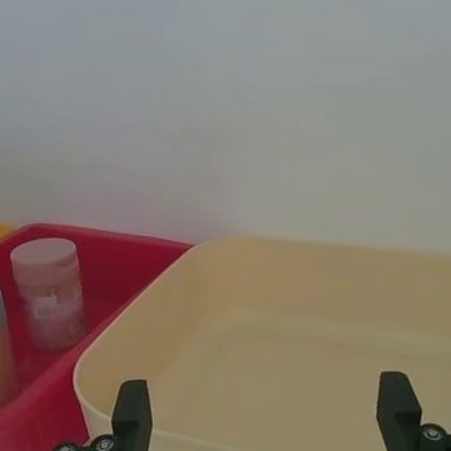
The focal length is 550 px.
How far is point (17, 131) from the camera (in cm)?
49.3
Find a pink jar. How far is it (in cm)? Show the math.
Location: (43, 264)
Edges: (41, 238), (59, 348)
Size in pixels = sqrt((59 - 41)**2 + (348 - 238)**2) = 111 px
Real size ~ 8.9 cm
Depth = focal length * real size / size in pixels = 550 * 8.9 / 111 = 44.1 cm
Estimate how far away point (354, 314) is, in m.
0.459
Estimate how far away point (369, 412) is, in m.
0.374
